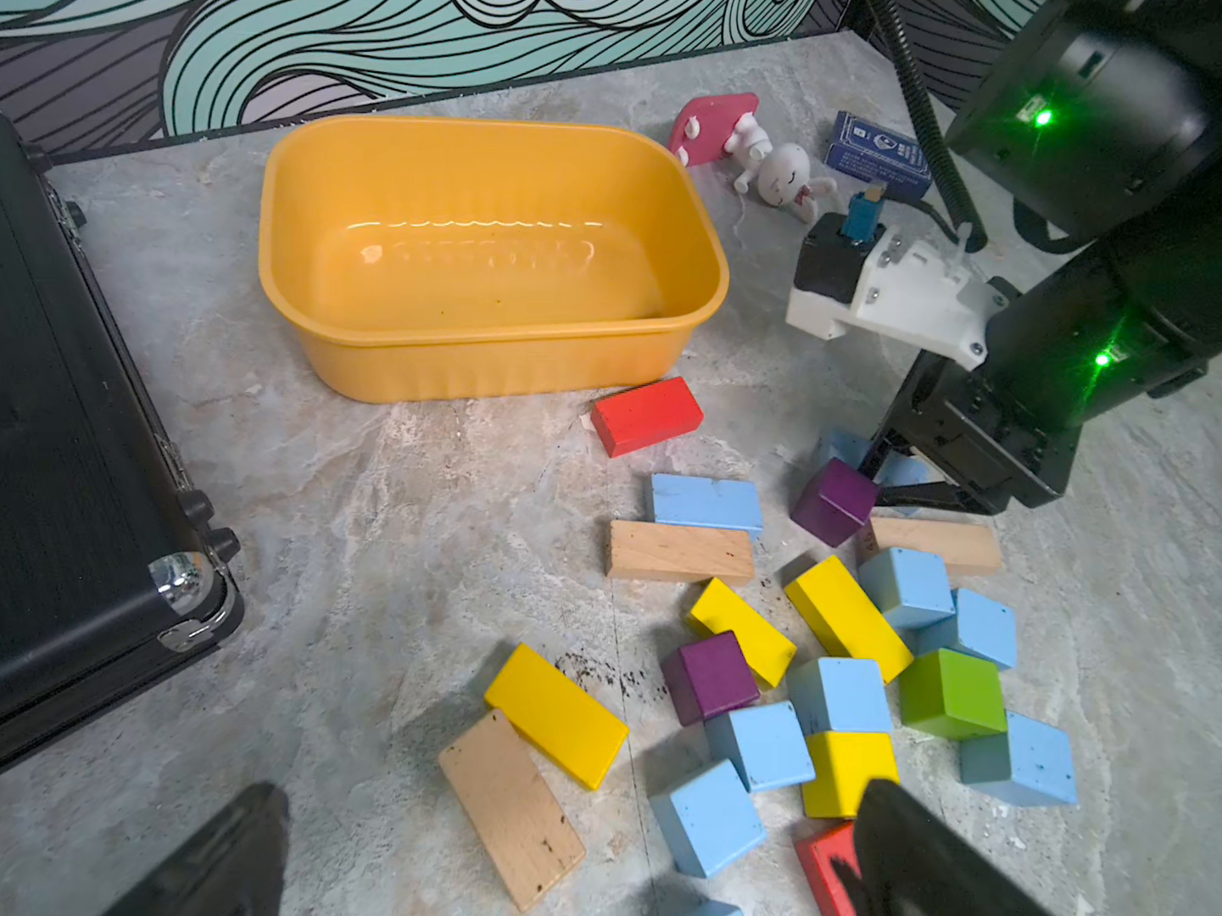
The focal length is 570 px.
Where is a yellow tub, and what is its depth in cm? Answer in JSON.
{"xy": [482, 259], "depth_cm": 38.3}
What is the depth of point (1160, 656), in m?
0.325
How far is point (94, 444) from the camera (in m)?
0.217
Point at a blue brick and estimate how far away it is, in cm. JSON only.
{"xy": [708, 817], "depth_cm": 22.2}
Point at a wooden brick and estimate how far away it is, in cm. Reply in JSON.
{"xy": [521, 823], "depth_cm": 21.1}
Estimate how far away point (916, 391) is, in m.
0.268
